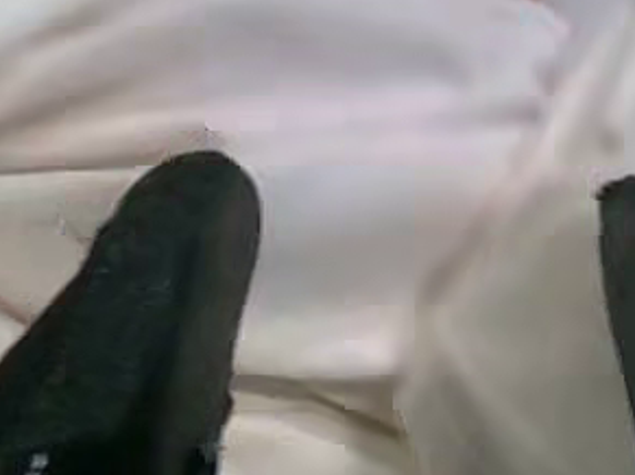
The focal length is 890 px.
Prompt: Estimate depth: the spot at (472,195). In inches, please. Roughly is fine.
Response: 6 in

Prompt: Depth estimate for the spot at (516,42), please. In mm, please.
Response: 184 mm

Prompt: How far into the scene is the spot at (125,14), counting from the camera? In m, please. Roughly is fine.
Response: 0.17 m

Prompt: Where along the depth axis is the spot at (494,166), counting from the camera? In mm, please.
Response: 157 mm

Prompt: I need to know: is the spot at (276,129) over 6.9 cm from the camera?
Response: Yep

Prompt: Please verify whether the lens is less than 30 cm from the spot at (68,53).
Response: Yep

